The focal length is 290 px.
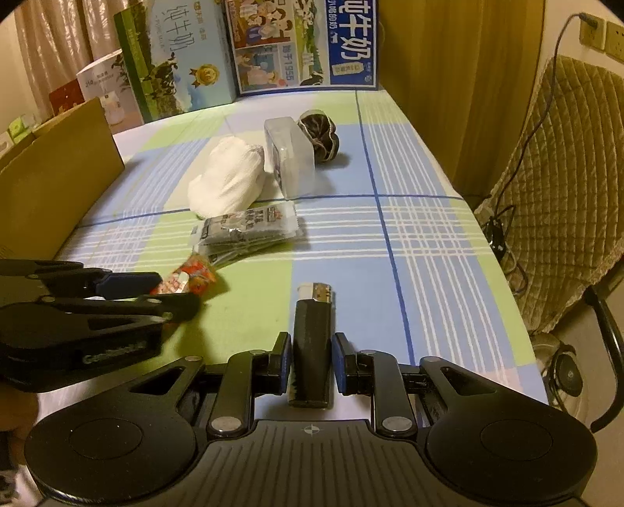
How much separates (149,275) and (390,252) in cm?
18.0

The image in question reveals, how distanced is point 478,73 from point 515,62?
0.426 ft

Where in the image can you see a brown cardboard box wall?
(54,183)

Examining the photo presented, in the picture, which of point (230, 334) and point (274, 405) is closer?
point (274, 405)

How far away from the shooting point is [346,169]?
0.295 m

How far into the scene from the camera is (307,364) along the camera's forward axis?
13.5 cm

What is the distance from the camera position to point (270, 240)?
0.220m

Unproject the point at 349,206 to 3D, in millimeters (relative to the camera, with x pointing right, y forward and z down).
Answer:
(34, 257, -57)

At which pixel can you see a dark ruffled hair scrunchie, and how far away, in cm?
[320,138], 27.3 cm

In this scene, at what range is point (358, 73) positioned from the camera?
456mm

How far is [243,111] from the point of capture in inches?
17.49

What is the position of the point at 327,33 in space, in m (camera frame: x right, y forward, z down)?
(0.029, 0.397, -0.426)

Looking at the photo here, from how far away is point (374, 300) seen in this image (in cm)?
19.2

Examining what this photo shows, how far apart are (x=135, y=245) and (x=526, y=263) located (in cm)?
77.6

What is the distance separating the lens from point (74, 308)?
92mm

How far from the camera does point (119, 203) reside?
300 mm

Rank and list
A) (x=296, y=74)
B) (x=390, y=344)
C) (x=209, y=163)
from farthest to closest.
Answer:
(x=296, y=74)
(x=209, y=163)
(x=390, y=344)

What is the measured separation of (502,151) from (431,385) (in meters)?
0.879

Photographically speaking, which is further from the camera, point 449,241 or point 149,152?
point 149,152
